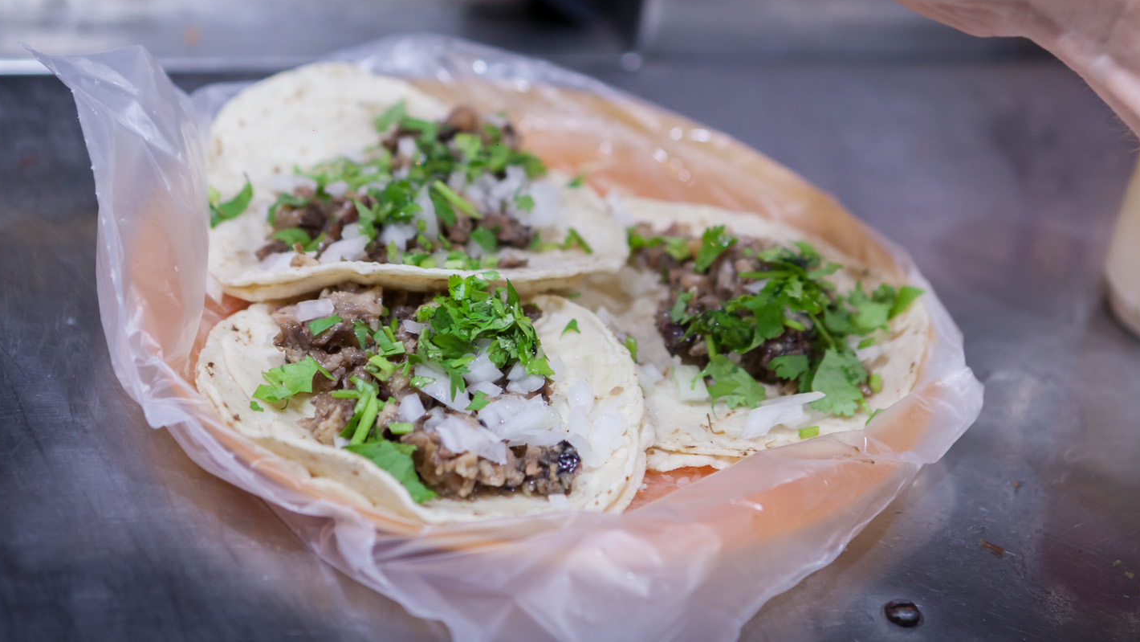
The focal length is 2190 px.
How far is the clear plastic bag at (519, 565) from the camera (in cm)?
53.2
